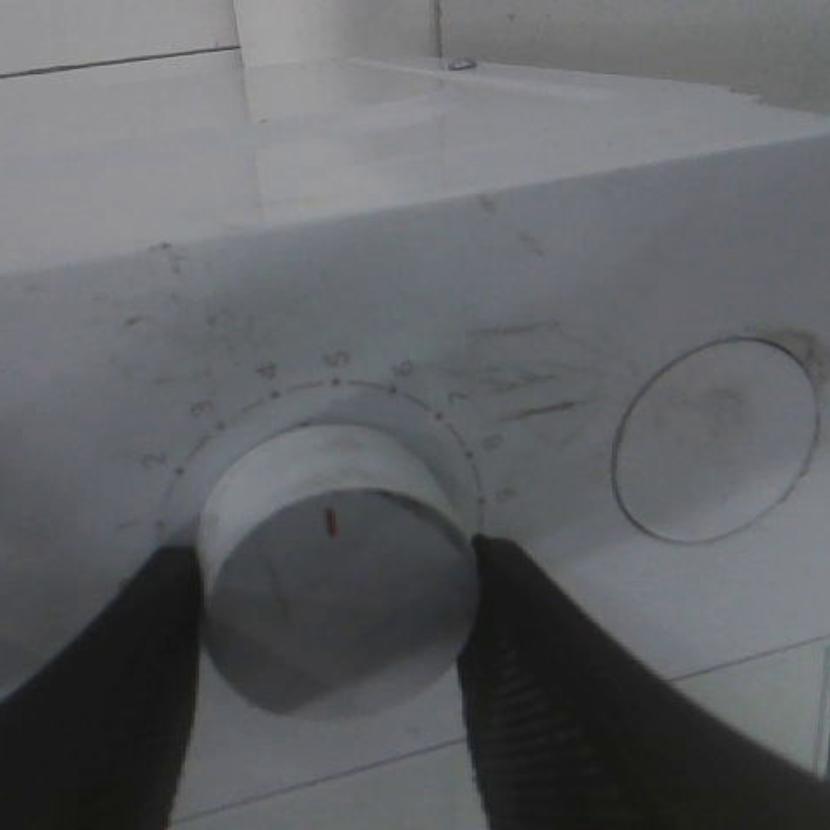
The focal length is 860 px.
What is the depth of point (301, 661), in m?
0.110
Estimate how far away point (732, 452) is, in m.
0.137
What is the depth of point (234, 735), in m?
0.136
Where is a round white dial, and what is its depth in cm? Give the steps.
Location: (344, 625)
Edge pixels: (329, 424), (346, 716)
Size in the image = √((346 − 329)² + (716 − 424)²) = 292 px
True size ≈ 3.8 cm
Depth = focal length × true size ÷ size in the image = 860 × 3.8 ÷ 292 = 11.2 cm
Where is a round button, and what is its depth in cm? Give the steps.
Location: (716, 438)
Edge pixels: (626, 512), (805, 369)
Size in the image = √((805 − 626)² + (512 − 369)²) = 229 px
True size ≈ 3.5 cm
Depth = focal length × true size ÷ size in the image = 860 × 3.5 ÷ 229 = 13.1 cm
